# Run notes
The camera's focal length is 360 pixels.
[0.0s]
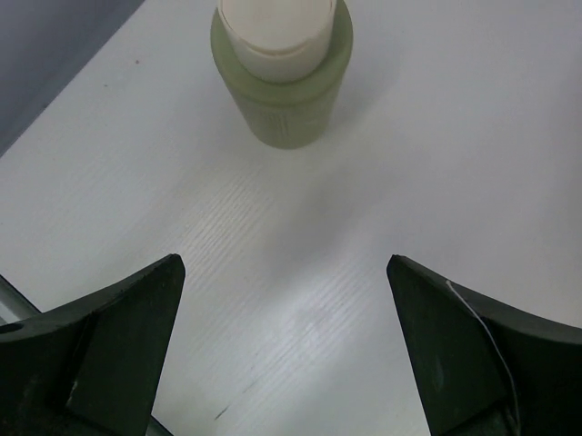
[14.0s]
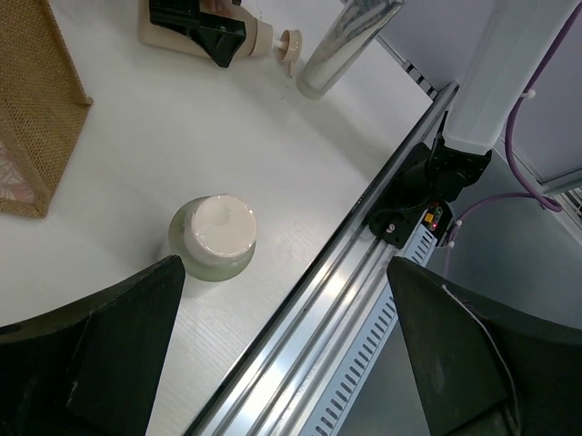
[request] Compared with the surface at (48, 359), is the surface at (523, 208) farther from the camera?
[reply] Yes
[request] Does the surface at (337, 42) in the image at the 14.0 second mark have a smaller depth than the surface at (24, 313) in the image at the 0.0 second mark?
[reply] No
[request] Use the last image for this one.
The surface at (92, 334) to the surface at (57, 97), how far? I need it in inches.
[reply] 13.8 in
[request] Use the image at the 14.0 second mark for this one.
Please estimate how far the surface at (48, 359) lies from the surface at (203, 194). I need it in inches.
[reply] 13.9 in
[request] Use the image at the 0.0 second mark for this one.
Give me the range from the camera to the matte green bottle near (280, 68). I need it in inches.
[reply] 5.9 in
